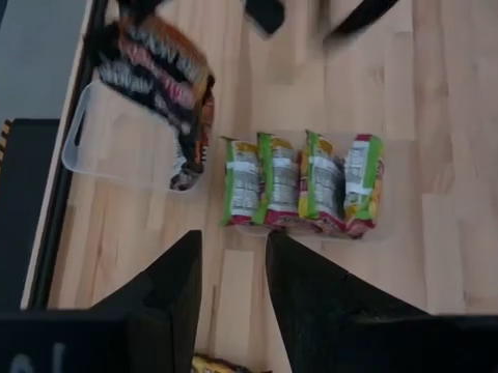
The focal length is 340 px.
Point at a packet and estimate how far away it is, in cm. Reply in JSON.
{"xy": [364, 162], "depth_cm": 37.5}
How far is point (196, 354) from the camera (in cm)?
44.8
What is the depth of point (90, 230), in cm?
51.0
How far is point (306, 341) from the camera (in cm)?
7.3
